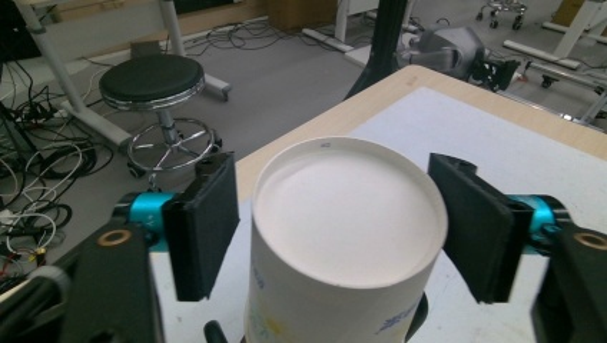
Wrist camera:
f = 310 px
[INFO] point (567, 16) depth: 2.5m
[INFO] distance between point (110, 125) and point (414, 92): 1.3m
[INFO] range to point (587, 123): 1.5m
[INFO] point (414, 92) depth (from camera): 0.5m
